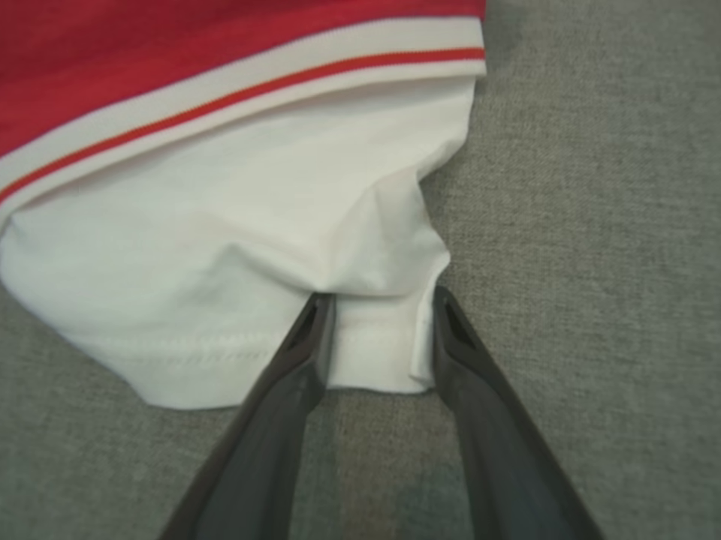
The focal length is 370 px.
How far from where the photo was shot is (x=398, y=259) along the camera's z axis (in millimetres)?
97

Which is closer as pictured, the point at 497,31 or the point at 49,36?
the point at 49,36

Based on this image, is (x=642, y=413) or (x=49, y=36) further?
(x=49, y=36)

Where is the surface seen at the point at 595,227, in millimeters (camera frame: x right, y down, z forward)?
(63, -11, 97)

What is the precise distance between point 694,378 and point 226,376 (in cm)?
11.3

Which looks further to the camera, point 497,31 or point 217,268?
point 497,31

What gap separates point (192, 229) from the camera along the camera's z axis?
0.107 meters

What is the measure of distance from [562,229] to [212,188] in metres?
0.102

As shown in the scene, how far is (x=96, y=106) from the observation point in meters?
0.107

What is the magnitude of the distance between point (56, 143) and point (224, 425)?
3.64 inches

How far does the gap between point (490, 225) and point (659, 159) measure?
5.4cm

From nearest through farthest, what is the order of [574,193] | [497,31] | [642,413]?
[642,413] < [574,193] < [497,31]

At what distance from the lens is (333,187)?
112 millimetres

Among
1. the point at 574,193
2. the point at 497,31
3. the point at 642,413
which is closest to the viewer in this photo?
the point at 642,413

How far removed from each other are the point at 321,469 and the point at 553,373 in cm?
5.9

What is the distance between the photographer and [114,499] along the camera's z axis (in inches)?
3.67

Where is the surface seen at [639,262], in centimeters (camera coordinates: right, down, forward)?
(7.1, -0.2, 9.2)

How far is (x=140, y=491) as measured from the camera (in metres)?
0.093

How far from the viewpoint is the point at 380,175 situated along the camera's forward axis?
0.365ft

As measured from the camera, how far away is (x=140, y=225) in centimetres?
10.9

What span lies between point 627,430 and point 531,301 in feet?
0.114

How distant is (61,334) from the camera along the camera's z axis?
3.96 inches

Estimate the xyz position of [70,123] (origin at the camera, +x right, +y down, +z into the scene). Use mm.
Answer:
(-83, -42, 106)
